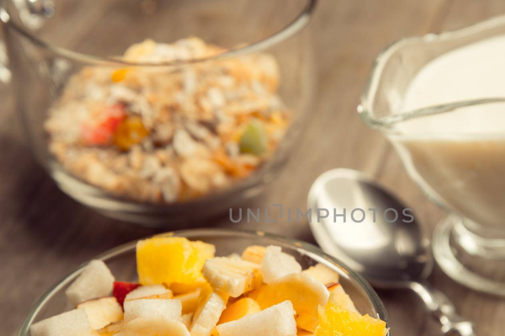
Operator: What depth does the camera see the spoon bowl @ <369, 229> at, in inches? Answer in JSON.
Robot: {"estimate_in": 17.7}
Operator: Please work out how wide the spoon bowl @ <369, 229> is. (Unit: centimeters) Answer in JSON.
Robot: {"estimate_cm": 3.5}
